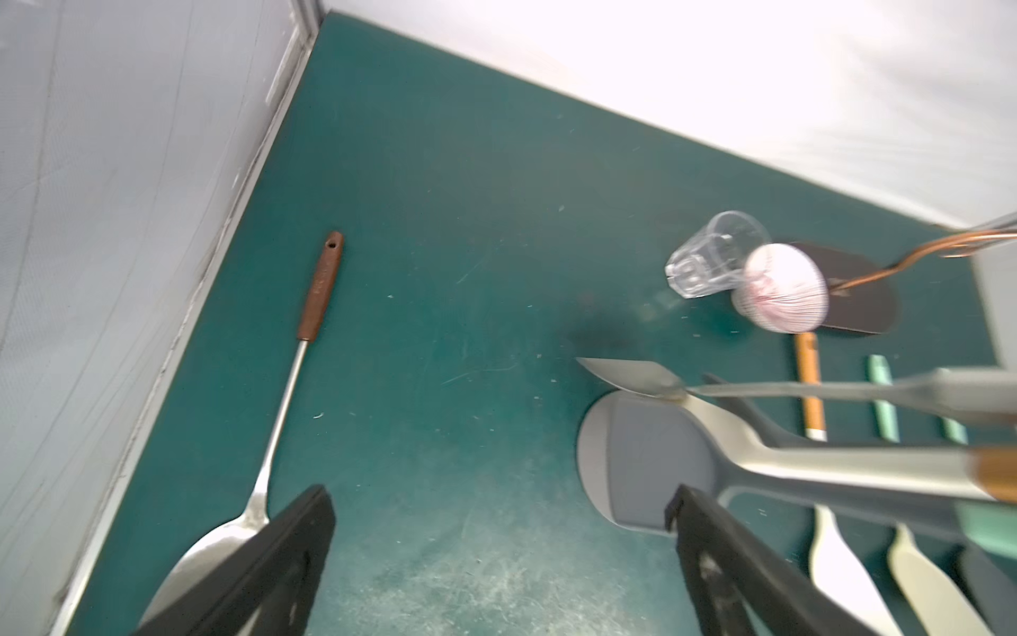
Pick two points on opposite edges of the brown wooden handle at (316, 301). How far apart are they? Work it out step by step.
Real size ≈ 11.4 cm
Endpoints: (305, 340), (337, 231)
Apparent size = √((337 − 305)² + (340 − 231)²) = 114 px
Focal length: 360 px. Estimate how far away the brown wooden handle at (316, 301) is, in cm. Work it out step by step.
Distance = focal length × real size ÷ apparent size = 360 × 11.4 ÷ 114 = 36.0 cm
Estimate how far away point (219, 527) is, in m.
0.31
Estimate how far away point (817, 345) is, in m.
0.50
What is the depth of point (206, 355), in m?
0.35
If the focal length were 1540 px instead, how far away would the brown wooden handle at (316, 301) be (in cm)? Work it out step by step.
Distance = focal length × real size ÷ apparent size = 1540 × 11.4 ÷ 114 = 154.0 cm
